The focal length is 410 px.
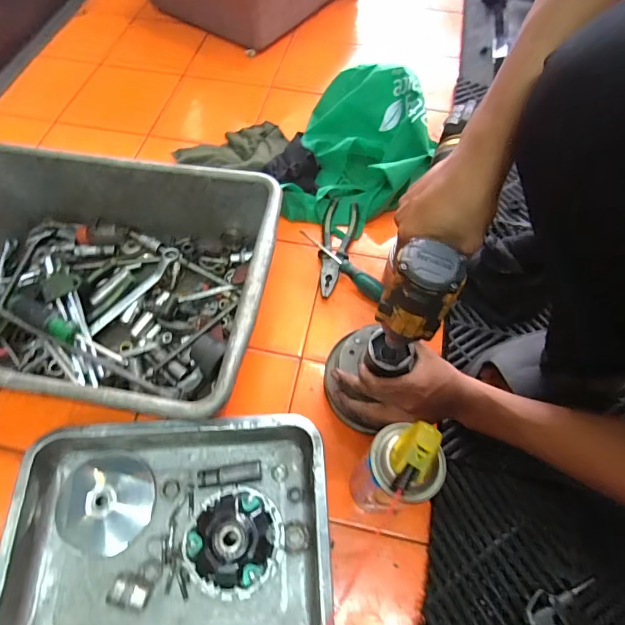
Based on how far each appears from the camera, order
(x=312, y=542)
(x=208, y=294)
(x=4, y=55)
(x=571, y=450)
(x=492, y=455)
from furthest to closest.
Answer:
(x=4, y=55) → (x=208, y=294) → (x=492, y=455) → (x=312, y=542) → (x=571, y=450)

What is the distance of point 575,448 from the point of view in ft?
1.289

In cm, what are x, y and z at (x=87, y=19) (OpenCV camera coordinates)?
(-54.8, -71.5, 100.5)

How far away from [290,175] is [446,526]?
0.583 meters

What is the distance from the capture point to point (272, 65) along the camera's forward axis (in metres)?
0.961

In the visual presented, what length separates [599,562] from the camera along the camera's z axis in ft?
1.613

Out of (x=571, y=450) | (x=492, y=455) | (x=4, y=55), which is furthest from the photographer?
(x=4, y=55)

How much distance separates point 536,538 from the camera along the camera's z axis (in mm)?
500

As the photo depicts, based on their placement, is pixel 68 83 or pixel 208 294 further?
pixel 68 83

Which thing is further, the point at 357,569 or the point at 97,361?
the point at 97,361

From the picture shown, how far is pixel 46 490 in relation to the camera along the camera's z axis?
1.662 ft

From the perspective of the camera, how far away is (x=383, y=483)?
334 millimetres

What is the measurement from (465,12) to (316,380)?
103.6cm

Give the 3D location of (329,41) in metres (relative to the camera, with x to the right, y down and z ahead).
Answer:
(0.042, -0.677, 1.030)

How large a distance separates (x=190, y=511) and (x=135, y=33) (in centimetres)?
109.6

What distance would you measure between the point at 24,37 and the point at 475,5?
3.588 ft

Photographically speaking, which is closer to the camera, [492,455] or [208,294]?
[492,455]

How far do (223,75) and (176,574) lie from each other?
93.4 cm

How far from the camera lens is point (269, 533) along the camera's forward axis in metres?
0.467

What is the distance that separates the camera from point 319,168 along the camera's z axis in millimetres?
761

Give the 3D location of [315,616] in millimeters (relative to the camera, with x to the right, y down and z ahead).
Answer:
(4, 331, 448)

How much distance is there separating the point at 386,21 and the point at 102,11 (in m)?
0.723

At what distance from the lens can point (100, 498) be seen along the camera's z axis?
1.619ft
